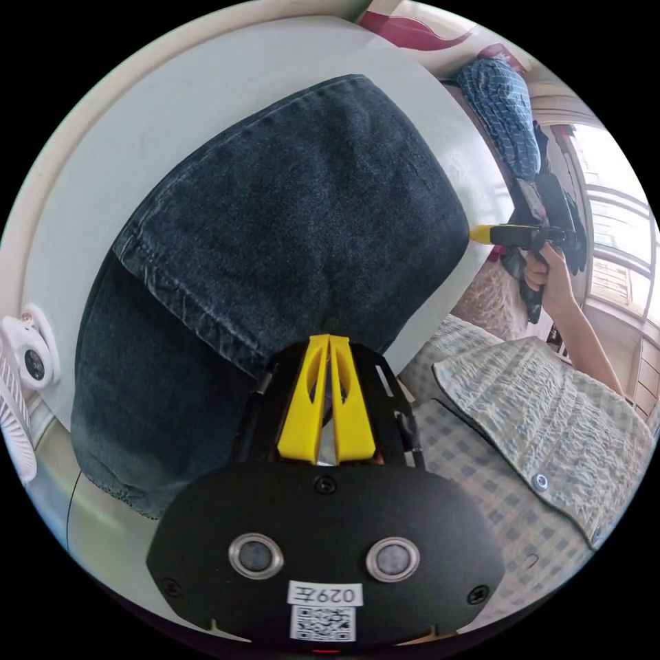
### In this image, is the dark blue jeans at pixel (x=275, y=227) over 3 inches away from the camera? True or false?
true

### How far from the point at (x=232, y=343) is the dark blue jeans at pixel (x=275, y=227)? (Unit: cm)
9.4 centimeters

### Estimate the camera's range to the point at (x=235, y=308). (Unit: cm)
13.4 centimeters

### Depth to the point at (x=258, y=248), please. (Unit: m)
0.128 meters

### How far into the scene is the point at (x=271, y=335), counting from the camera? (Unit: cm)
15.2 centimeters

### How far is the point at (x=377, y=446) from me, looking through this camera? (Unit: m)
0.063 meters

